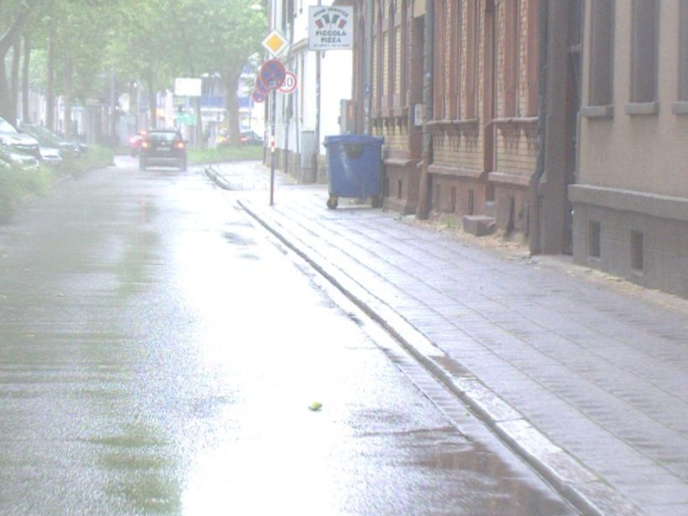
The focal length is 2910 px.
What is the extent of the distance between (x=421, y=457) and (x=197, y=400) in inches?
95.8

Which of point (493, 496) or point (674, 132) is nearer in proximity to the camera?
point (493, 496)

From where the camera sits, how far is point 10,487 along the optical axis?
1136 cm

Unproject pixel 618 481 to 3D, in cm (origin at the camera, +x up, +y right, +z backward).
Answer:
(-91, 112, -1201)

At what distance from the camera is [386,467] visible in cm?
1239

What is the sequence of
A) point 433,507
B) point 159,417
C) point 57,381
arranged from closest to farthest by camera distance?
1. point 433,507
2. point 159,417
3. point 57,381

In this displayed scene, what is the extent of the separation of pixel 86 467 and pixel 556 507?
2.16 metres

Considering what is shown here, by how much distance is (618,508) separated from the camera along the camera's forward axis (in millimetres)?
11170

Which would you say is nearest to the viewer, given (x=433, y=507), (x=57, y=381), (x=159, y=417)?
(x=433, y=507)

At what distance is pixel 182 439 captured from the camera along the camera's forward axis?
1355 centimetres

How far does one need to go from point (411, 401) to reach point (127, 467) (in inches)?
146

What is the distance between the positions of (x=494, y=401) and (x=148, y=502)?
4427mm

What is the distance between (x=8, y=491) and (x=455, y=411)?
420 cm

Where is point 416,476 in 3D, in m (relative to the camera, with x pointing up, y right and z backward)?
(-0.91, 0.30, -12.32)

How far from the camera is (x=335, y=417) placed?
14.6 metres

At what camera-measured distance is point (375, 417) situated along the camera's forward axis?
1442 centimetres

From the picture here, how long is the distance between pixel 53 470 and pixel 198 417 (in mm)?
2339

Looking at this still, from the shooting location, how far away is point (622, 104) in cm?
2744

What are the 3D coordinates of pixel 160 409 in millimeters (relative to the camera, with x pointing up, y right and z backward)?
(-752, -915, -14538)

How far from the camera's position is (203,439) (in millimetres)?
13612

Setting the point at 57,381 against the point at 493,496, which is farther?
the point at 57,381

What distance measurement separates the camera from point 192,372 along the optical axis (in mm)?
16947

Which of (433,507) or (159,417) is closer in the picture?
(433,507)
